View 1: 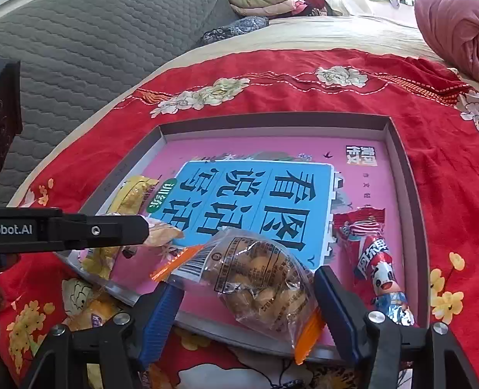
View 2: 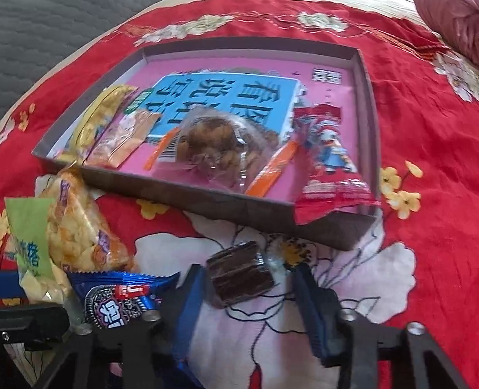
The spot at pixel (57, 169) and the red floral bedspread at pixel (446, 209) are 312 millimetres apart.
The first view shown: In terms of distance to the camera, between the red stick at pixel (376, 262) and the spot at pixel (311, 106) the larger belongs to the spot at pixel (311, 106).
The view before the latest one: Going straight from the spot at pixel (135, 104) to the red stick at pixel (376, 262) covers 572 millimetres.
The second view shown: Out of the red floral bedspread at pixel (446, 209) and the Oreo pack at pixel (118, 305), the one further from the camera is the red floral bedspread.
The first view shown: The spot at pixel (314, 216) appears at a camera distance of 176 millimetres.
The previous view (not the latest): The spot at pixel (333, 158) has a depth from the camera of 219 millimetres.
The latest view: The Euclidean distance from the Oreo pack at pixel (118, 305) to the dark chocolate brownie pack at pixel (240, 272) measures 63 millimetres.
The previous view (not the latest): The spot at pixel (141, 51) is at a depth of 798 millimetres.
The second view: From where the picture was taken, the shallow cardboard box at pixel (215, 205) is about 126 millimetres away.
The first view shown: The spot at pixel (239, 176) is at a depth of 232 millimetres.
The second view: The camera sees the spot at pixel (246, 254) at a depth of 110 millimetres.
